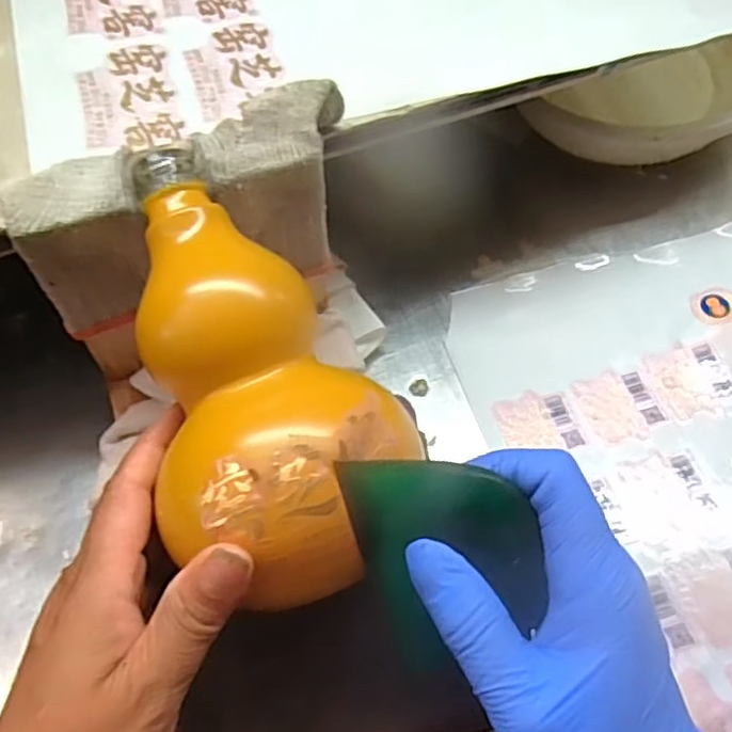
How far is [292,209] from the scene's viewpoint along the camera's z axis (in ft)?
1.005

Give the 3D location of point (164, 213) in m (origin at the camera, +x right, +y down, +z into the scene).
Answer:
(-0.078, -0.059, 0.273)

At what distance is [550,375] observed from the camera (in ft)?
1.348

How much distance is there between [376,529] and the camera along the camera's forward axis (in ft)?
0.772

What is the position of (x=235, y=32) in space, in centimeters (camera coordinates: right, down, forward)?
(-6.5, -16.7, 35.1)

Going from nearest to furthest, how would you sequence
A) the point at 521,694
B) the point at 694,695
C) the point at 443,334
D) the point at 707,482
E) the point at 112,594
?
the point at 521,694
the point at 112,594
the point at 694,695
the point at 707,482
the point at 443,334

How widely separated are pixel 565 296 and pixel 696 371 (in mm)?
88

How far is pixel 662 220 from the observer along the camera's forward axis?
0.456 meters

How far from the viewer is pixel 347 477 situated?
0.229 m

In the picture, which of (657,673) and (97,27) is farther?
(97,27)

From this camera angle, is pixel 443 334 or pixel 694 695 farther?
pixel 443 334

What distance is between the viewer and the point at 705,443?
1.264 feet

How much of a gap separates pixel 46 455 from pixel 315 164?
0.223 meters

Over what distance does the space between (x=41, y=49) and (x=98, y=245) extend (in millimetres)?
136

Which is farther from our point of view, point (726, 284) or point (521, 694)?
point (726, 284)

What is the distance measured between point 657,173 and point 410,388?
0.758 ft

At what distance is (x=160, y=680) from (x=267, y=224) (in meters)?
0.183

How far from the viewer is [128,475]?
26.1cm

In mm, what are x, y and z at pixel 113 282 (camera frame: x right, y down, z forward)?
(-108, -36, 299)

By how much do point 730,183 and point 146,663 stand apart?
17.84 inches

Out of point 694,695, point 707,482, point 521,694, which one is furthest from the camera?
point 707,482

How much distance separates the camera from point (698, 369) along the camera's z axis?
0.407 metres

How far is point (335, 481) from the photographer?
0.752 ft
